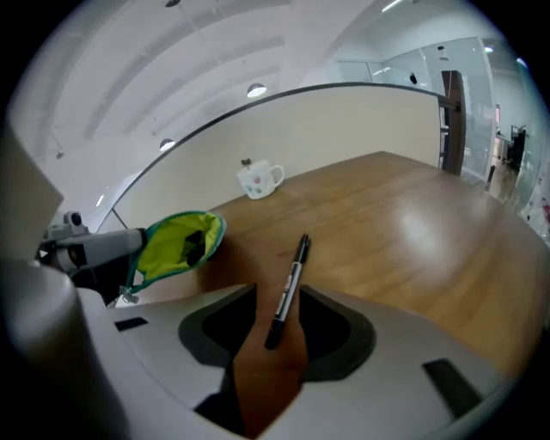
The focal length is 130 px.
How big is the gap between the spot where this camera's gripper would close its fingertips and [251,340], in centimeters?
6.7

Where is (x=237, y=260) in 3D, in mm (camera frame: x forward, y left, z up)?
(197, 63, -64)

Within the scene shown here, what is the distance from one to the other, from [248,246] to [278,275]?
8.6 centimetres

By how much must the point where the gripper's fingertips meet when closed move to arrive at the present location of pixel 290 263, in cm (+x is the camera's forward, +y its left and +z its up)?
(5.5, -2.5, -0.2)

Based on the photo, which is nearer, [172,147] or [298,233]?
[298,233]

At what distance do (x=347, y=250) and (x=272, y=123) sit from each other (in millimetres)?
396

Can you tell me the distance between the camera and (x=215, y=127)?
326mm

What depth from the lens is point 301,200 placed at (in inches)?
11.11

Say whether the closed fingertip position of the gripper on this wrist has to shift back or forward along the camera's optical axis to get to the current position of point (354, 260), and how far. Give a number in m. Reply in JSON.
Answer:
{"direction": "forward", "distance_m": 0.025}

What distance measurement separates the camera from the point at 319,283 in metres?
0.127

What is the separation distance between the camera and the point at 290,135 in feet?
1.184

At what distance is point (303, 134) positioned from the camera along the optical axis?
0.362m

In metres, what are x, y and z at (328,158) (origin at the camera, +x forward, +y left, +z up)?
(0.406, -0.179, 0.215)

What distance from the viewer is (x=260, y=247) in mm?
204

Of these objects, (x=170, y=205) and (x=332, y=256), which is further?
(x=170, y=205)

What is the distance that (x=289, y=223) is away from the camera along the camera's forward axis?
0.232 meters

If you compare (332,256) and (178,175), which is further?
(178,175)

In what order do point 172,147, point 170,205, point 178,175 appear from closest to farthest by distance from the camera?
point 172,147
point 178,175
point 170,205

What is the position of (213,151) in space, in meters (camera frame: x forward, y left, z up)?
(0.363, 0.203, 0.221)

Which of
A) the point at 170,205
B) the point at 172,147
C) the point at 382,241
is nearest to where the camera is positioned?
the point at 382,241

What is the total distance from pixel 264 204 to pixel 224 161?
210 millimetres

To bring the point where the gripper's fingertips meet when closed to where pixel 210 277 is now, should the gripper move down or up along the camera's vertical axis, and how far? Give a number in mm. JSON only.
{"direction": "down", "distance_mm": 38}

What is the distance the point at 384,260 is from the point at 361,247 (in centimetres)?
3.2

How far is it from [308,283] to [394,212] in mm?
170

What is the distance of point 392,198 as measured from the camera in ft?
0.608

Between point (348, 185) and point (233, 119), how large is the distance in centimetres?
37.3

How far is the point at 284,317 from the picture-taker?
0.106 meters
